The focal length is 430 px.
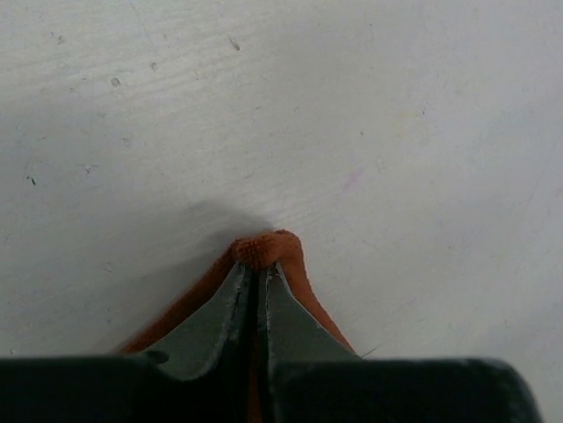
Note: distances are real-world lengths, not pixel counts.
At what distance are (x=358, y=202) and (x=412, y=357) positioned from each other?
8.8 centimetres

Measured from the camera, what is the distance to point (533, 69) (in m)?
0.22

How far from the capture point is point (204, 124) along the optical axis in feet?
0.50

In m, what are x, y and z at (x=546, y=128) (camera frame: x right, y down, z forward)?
(0.146, -0.046, 0.233)

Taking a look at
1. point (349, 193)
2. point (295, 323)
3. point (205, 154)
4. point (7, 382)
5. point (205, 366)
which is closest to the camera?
point (7, 382)

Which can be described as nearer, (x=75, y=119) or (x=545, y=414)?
(x=75, y=119)

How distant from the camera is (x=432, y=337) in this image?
22.0cm

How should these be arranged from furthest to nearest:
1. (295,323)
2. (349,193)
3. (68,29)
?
1. (349,193)
2. (68,29)
3. (295,323)

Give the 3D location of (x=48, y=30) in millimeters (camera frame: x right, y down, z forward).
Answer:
(-71, -55, 127)

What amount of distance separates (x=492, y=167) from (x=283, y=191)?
12.0cm

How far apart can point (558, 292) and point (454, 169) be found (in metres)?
0.12

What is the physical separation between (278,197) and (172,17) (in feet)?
0.24

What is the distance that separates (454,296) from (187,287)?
139 mm

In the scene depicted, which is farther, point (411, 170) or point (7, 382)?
point (411, 170)

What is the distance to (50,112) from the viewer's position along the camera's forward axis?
0.13 m

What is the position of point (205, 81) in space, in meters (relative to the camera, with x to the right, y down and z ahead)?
(-0.027, -0.046, 0.150)

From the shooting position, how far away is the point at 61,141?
5.26 inches

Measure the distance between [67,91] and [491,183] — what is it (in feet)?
0.65

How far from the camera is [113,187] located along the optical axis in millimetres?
142

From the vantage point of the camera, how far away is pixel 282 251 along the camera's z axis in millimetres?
160

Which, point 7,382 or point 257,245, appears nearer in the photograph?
point 7,382

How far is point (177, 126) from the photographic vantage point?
0.15m

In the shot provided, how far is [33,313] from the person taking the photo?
0.14 m
